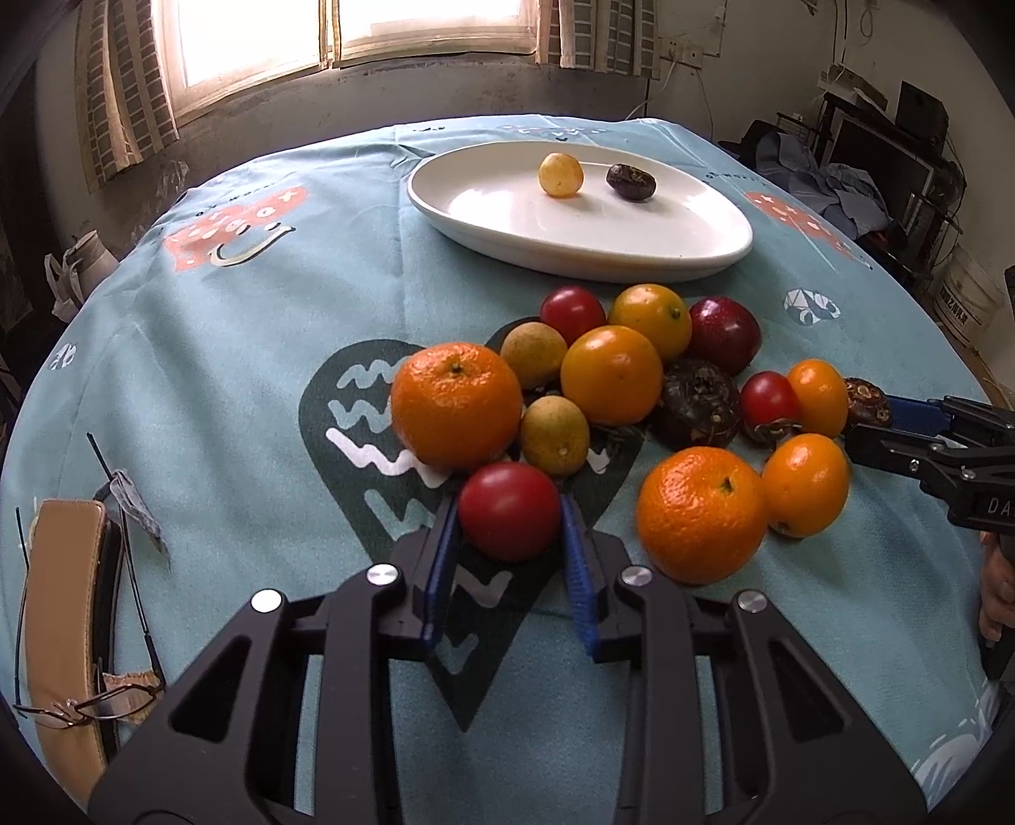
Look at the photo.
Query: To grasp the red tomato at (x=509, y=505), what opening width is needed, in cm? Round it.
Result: 3cm
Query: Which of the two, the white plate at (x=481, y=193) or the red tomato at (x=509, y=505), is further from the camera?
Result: The white plate
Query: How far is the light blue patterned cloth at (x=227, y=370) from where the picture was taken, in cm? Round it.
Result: 16cm
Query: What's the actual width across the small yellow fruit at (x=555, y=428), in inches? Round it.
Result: 1in
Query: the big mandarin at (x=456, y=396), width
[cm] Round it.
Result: 4cm
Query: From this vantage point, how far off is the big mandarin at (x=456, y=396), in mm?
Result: 118mm
